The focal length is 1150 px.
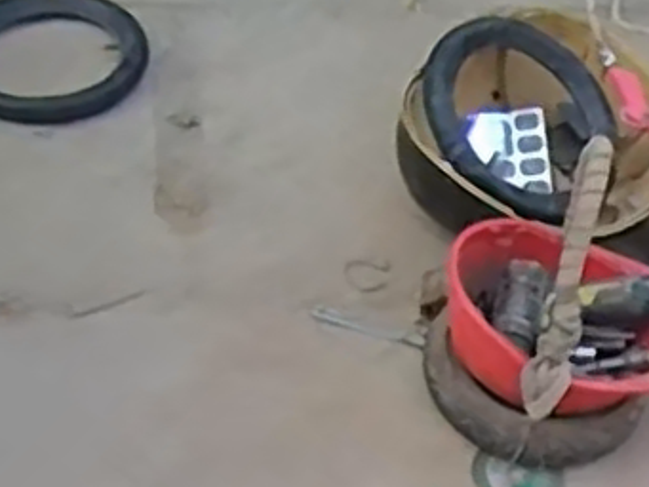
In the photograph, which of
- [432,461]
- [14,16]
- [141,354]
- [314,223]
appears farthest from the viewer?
[14,16]

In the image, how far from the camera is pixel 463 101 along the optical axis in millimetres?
1526

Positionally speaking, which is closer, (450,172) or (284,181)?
(450,172)

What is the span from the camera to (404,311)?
1.352 metres

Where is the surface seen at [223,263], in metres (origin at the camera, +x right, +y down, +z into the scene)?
(-0.127, 0.025, 1.460)

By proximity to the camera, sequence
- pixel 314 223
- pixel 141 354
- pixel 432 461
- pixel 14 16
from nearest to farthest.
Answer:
1. pixel 432 461
2. pixel 141 354
3. pixel 314 223
4. pixel 14 16

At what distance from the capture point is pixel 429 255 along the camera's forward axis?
1386 mm

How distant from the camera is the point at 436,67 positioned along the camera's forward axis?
1.352m

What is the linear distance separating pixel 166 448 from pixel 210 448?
0.047 m

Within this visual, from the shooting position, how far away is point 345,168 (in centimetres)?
149.4

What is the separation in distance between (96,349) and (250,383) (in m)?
0.182

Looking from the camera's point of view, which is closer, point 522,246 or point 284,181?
point 522,246

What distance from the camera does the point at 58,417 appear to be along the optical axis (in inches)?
49.92

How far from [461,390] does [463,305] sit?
3.79 inches

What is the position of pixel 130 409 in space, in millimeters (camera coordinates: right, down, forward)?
(-212, 182, 1271)

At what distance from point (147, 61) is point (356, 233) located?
17.09 inches

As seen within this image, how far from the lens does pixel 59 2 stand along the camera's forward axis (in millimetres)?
1722

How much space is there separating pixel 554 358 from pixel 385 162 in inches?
18.04

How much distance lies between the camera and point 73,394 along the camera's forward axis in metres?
1.278

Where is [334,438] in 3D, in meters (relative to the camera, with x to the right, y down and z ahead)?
(0.010, 0.206, 1.218)

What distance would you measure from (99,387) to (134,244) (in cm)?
29.7

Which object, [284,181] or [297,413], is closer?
[297,413]

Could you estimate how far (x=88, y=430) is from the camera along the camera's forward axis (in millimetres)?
1275
